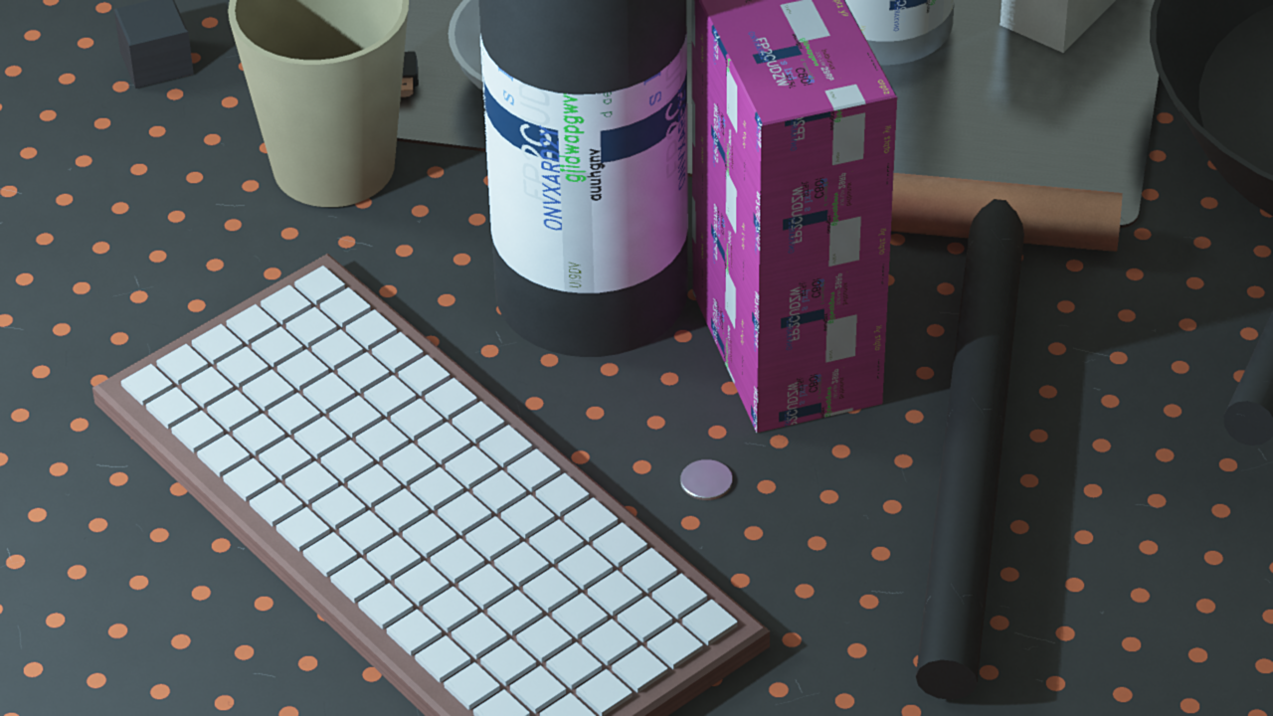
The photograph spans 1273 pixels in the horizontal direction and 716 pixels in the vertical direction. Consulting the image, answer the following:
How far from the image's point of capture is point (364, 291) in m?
1.65

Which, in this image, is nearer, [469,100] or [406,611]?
[406,611]

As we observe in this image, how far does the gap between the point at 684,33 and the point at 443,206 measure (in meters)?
0.21

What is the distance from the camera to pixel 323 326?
1.63m

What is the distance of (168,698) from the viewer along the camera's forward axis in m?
1.50

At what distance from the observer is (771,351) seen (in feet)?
5.15

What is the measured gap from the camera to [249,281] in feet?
5.50

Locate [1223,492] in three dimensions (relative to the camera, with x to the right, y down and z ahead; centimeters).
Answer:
(25.3, 5.8, 157.5)

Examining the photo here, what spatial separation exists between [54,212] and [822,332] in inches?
15.07

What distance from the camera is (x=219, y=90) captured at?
5.807ft

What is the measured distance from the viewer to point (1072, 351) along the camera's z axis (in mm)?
1637

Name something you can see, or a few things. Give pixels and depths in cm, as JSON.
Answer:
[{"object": "cup", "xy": [324, 101], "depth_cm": 164.9}, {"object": "box", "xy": [792, 203], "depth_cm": 151.2}]

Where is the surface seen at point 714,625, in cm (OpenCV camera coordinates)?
(3.2, 11.0, 150.4)

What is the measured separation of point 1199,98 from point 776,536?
0.35 meters

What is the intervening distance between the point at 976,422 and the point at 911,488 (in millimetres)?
41

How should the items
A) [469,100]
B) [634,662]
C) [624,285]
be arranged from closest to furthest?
[634,662] → [624,285] → [469,100]

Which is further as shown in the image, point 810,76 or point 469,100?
point 469,100

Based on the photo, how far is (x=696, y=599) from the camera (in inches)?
59.59
